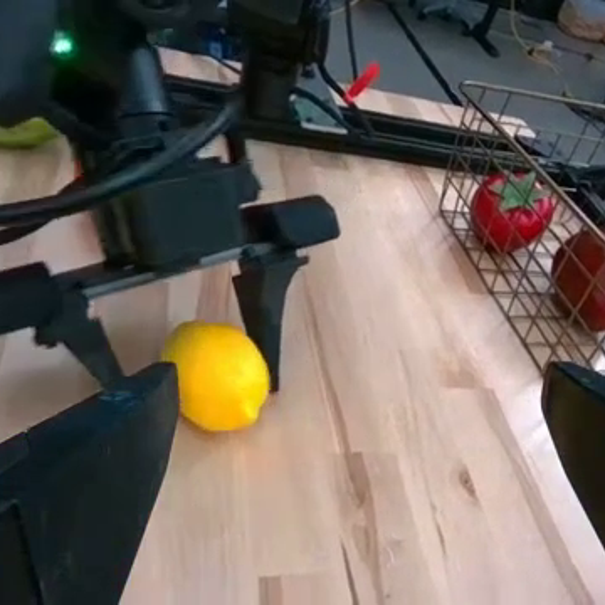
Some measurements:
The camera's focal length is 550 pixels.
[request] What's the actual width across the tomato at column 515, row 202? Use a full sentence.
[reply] The span of the tomato at column 515, row 202 from edge to edge is 2.7 inches.
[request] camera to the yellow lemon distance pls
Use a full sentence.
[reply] By my estimate, the yellow lemon is 11.0 inches from the camera.
